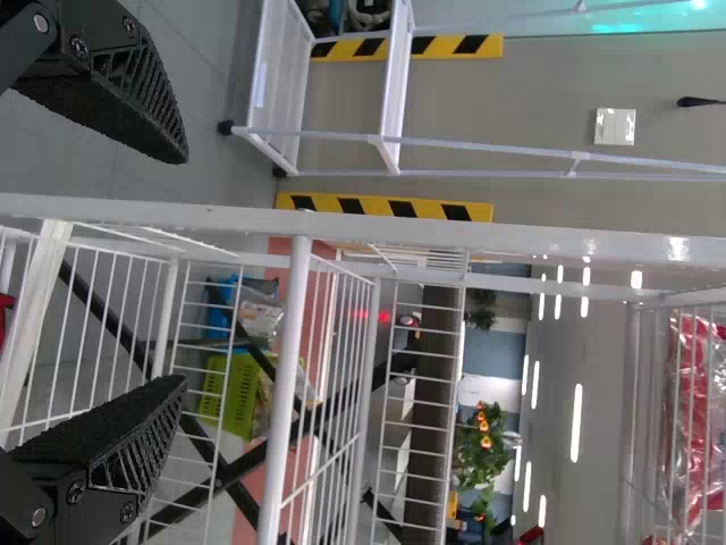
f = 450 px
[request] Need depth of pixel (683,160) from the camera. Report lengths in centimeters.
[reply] It's about 135.3 cm away.
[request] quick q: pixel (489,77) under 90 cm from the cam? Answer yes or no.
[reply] No
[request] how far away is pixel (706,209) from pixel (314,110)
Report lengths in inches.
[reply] Estimated: 52.3 in.
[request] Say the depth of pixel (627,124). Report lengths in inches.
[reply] It's roughly 55.3 in from the lens.
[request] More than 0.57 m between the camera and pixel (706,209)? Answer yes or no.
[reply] Yes
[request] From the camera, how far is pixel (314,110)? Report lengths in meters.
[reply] 1.678 m, roughly.
